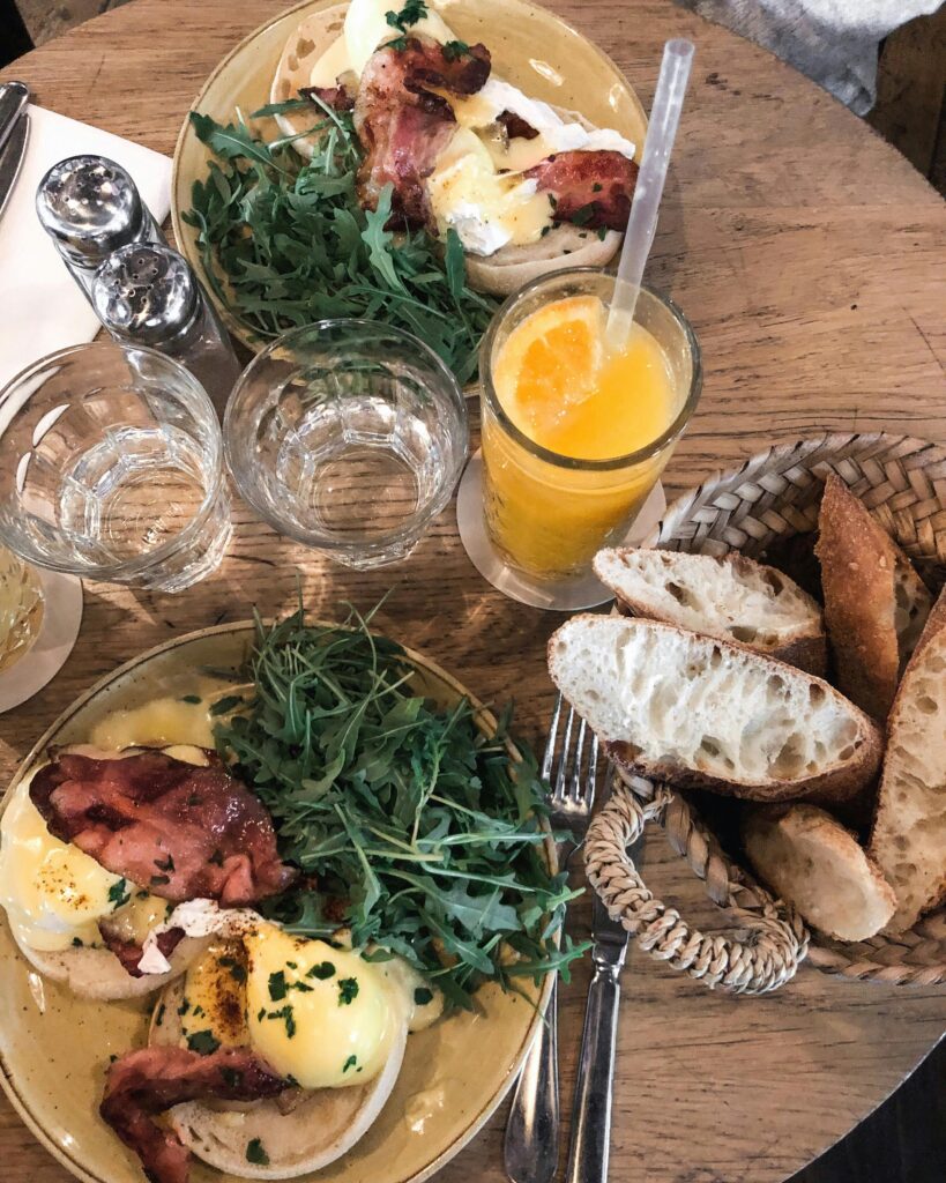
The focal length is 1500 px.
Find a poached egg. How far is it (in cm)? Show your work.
Pixel: (303, 1005)
Opposite edges: (185, 991), (433, 1020)
Apparent span = √((433 − 185)² + (1020 − 991)²) = 250 px
Actual span ≈ 9.1 cm
Depth = focal length × actual span ÷ apparent span = 1500 × 9.1 ÷ 250 = 54.6 cm
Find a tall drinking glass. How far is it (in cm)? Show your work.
Pixel: (560, 485)
Opposite edges: (530, 582), (612, 277)
Apparent span = √((612 − 530)² + (582 − 277)²) = 316 px
Actual span ≈ 12.2 cm
Depth = focal length × actual span ÷ apparent span = 1500 × 12.2 ÷ 316 = 57.9 cm
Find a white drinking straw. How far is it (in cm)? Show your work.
Pixel: (648, 187)
Opposite edges: (612, 348), (682, 38)
Apparent span = √((682 − 612)² + (348 − 38)²) = 318 px
Actual span ≈ 11.1 cm
Depth = focal length × actual span ÷ apparent span = 1500 × 11.1 ÷ 318 = 52.4 cm
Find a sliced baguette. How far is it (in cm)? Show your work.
Pixel: (712, 712)
Opposite edges: (549, 655), (876, 769)
Apparent span = √((876 − 549)² + (769 − 655)²) = 346 px
Actual span ≈ 12.5 cm
Depth = focal length × actual span ÷ apparent span = 1500 × 12.5 ÷ 346 = 54.2 cm
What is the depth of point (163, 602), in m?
0.640
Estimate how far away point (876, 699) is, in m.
0.571
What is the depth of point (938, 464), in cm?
56.7
